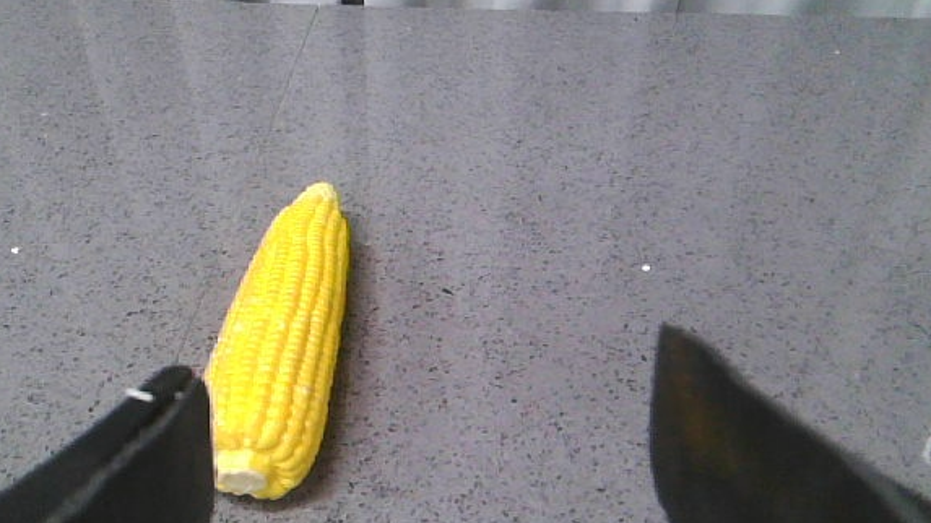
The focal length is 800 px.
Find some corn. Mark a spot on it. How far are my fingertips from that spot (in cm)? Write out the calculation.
Where the fingertips would meet: pixel (440, 418), depth: about 11.7 cm
Corn: pixel (272, 364), depth: about 30.6 cm
Ahead = object depth - fingertip depth = 30.6 - 11.7 = 18.9 cm
Right of the fingertips: about -6.0 cm
Down from the fingertips: about 3.1 cm
Straight-line distance = sqrt(ahead^2 + right^2 + down^2) = sqrt(18.9^2 + (-6.0)^2 + 3.1^2) = 20.1 cm
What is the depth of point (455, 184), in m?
0.485
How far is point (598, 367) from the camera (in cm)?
36.8
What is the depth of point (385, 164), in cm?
50.3
